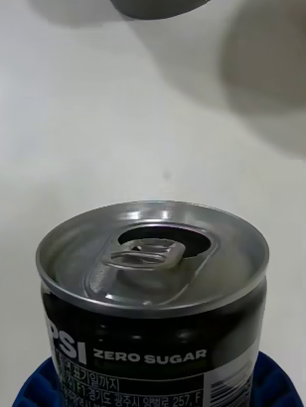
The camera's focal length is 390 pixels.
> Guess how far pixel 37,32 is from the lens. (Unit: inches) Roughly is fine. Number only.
17
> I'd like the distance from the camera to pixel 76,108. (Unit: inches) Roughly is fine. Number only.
15
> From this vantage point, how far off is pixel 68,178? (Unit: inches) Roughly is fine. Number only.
13
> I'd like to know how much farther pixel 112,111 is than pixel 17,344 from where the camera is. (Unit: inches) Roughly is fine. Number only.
3
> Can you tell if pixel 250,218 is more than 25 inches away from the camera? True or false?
false
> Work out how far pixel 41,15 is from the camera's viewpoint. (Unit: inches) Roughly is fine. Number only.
18
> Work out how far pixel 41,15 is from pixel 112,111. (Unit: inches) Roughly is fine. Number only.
7
